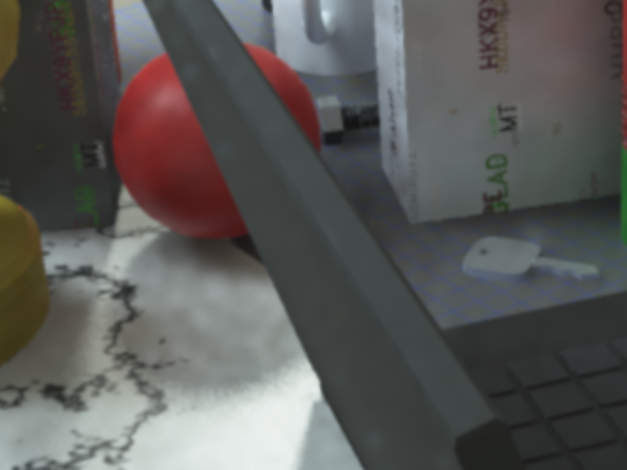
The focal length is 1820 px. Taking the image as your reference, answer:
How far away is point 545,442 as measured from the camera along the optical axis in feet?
1.862

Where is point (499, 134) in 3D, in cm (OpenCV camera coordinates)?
(7.3, -3.9, 71.2)

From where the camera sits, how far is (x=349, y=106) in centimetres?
83.1

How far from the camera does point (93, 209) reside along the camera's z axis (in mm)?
736

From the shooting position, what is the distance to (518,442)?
569 millimetres

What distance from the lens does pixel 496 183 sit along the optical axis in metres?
0.722

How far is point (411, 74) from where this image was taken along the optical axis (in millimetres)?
693

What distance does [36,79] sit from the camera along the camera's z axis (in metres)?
0.709

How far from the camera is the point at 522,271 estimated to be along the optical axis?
2.223 feet

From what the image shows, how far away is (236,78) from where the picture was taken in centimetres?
35.6
